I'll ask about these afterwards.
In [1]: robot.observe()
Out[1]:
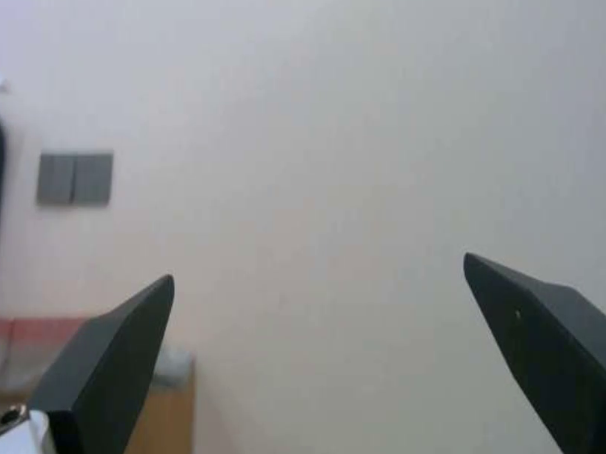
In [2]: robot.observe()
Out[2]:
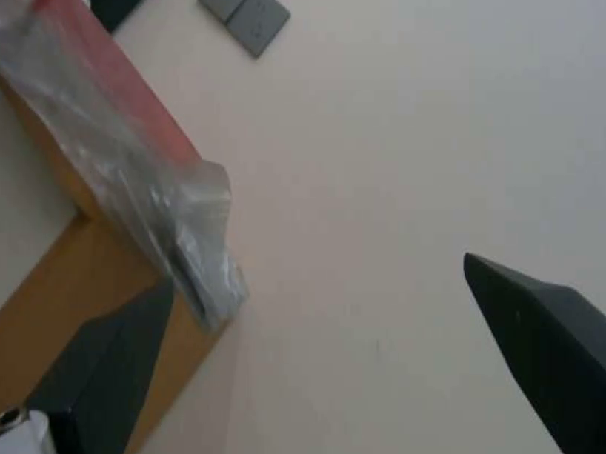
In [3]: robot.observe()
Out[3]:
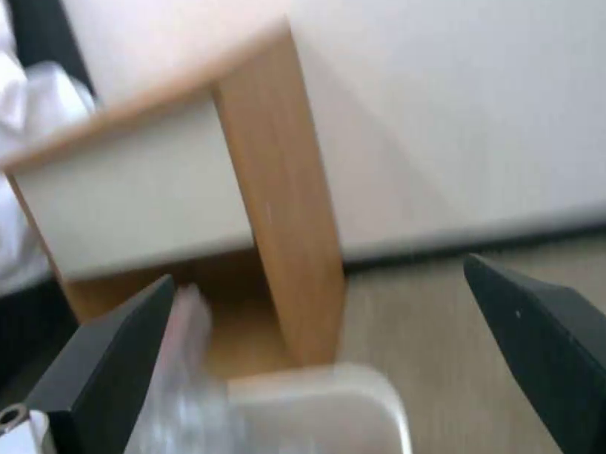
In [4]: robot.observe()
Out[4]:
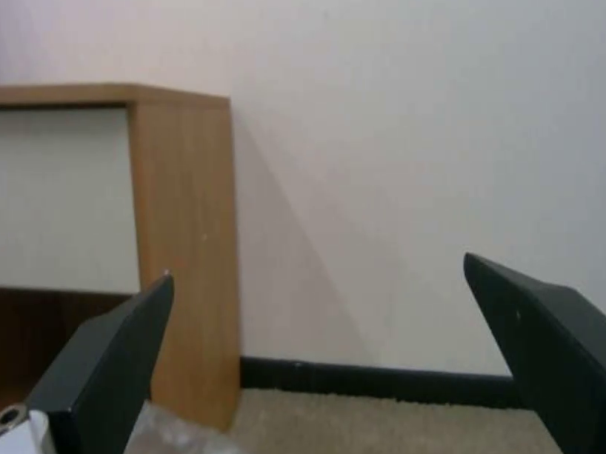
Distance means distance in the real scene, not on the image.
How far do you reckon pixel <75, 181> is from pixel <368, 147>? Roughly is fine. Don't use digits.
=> eighteen inches
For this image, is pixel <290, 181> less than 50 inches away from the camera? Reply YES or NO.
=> YES
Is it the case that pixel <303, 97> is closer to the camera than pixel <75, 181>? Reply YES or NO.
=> NO
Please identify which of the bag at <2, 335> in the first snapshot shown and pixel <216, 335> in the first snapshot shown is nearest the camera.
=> the bag at <2, 335> in the first snapshot shown
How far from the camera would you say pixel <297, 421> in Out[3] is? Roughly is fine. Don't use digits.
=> eleven inches
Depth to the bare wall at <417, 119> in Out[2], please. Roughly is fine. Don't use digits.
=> twenty-three inches
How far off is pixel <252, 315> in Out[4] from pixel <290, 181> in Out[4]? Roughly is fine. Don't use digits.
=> nine inches
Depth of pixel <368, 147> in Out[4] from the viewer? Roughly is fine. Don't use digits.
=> twenty-six inches
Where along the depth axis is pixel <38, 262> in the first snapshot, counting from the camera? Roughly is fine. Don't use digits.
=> thirty-one inches
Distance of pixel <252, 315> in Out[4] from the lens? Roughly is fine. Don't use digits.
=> twenty-nine inches
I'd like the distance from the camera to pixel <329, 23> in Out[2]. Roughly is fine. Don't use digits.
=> twenty-five inches
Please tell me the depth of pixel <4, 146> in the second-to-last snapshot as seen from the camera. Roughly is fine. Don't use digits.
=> twenty-four inches
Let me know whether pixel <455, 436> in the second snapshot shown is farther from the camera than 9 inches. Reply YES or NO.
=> YES
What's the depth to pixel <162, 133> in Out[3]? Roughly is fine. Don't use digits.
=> eighteen inches
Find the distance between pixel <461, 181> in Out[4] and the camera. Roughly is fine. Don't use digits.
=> twenty-five inches
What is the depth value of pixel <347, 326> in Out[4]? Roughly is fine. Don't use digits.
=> twenty-eight inches
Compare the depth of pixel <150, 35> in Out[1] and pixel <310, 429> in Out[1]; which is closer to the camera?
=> pixel <310, 429> in Out[1]
